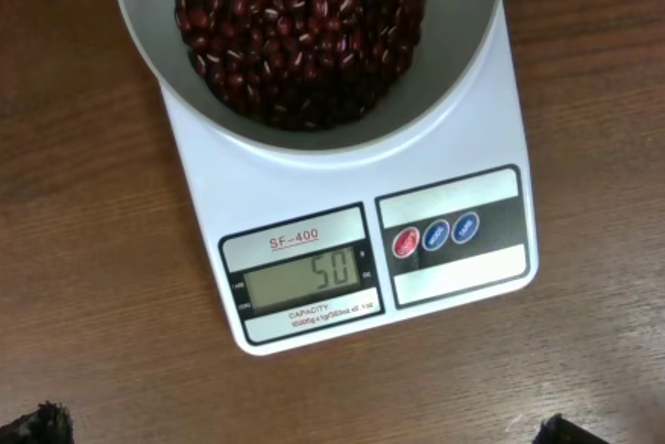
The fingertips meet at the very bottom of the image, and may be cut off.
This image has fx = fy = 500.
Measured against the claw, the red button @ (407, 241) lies right.
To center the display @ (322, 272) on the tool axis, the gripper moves 5 millimetres right and 32 millimetres down.
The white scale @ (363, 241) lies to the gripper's right.
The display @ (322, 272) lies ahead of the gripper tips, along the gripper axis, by 135 millimetres.
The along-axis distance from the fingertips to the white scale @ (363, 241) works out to 140 millimetres.
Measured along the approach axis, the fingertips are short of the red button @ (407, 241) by 142 millimetres.
